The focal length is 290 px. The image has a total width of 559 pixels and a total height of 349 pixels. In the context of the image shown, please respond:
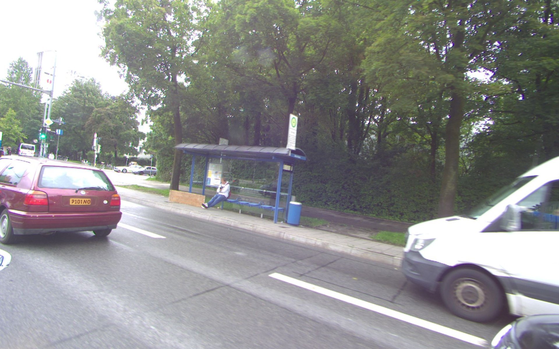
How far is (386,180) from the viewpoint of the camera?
1565 centimetres

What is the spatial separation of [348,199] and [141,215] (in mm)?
11512

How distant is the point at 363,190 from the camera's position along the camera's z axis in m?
16.3

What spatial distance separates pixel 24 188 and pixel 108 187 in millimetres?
1144

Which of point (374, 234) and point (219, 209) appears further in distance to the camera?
point (219, 209)

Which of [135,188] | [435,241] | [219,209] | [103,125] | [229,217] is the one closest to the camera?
[435,241]

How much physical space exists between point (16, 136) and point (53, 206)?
189 feet

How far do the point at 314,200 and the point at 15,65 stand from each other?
263ft

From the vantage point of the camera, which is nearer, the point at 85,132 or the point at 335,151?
the point at 335,151

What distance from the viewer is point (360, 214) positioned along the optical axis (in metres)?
15.8

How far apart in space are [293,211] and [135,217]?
16.6 feet

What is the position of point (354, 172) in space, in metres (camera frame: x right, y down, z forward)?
(4.23, -0.56, 16.50)

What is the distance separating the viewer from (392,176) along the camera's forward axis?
50.7ft

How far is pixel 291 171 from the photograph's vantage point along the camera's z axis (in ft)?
35.2

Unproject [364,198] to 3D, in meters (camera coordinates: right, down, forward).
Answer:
(4.77, 0.88, 16.38)

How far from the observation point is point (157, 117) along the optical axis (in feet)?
73.6

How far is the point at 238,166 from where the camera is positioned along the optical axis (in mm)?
21061

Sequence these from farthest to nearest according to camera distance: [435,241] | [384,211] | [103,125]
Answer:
[103,125] → [384,211] → [435,241]

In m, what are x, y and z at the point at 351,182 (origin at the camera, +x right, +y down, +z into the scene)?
(4.07, 0.00, 16.62)

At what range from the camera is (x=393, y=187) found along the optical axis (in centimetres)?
1545

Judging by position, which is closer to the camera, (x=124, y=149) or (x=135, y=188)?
(x=135, y=188)

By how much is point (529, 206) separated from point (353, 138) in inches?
602

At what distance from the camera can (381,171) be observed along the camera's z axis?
16.8m
